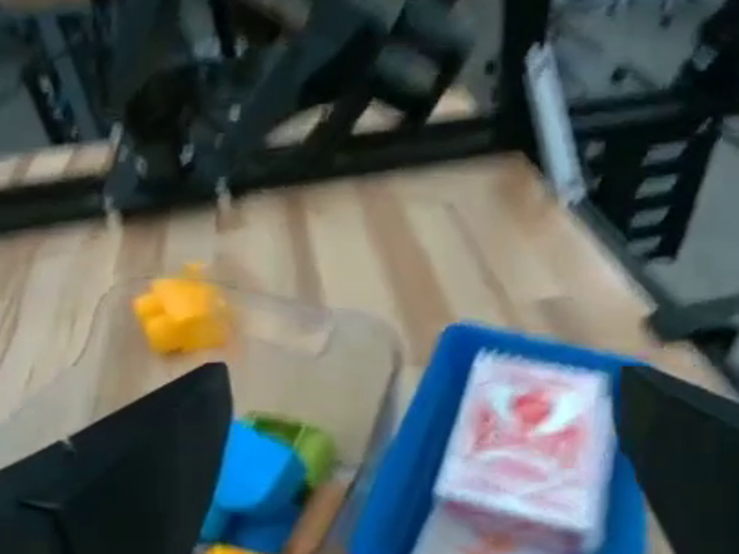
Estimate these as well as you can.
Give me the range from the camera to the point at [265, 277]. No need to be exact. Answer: About 19 inches
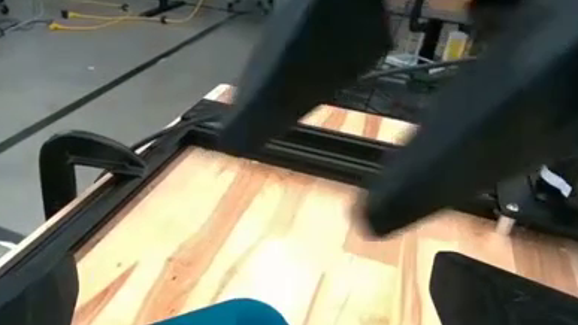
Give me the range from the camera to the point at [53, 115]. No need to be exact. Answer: About 96 inches
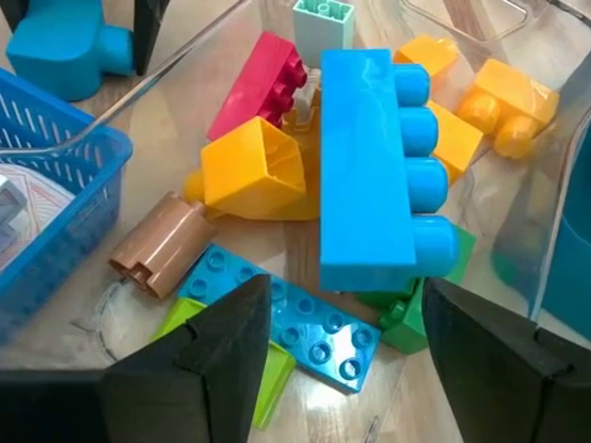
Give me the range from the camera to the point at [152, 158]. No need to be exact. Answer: About 9 inches
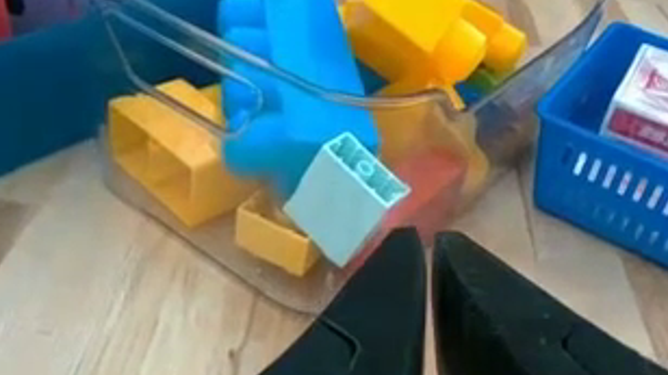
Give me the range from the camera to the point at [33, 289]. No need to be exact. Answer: About 11 inches
